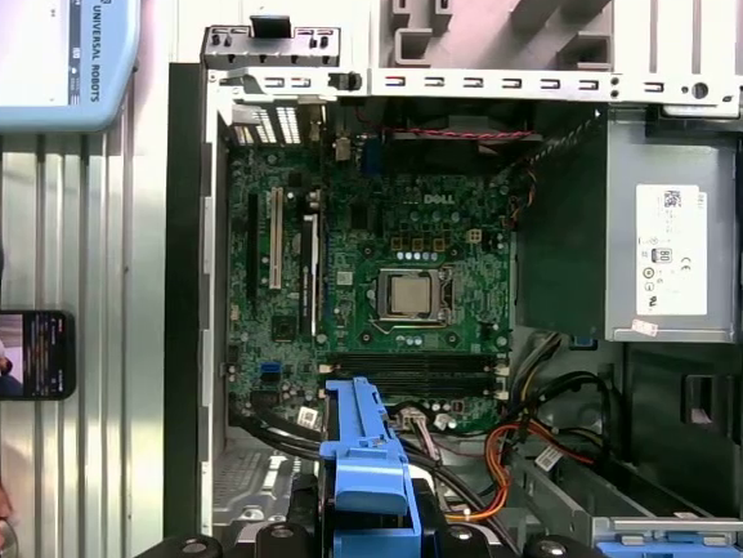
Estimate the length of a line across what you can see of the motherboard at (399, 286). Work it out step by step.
True span ≈ 24.3 cm
Endpoints: (230, 283), (509, 289)
Span in the image = √((509 − 230)² + (289 − 283)²) = 279 px
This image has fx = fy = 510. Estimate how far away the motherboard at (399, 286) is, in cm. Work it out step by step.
Depth = focal length × true span / span in the image = 510 × 24.3 / 279 = 44.4 cm
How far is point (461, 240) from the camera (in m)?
0.442
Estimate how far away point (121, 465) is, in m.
0.463
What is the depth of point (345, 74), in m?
0.287
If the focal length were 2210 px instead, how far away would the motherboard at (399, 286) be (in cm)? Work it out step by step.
Depth = focal length × true span / span in the image = 2210 × 24.3 / 279 = 192.5 cm
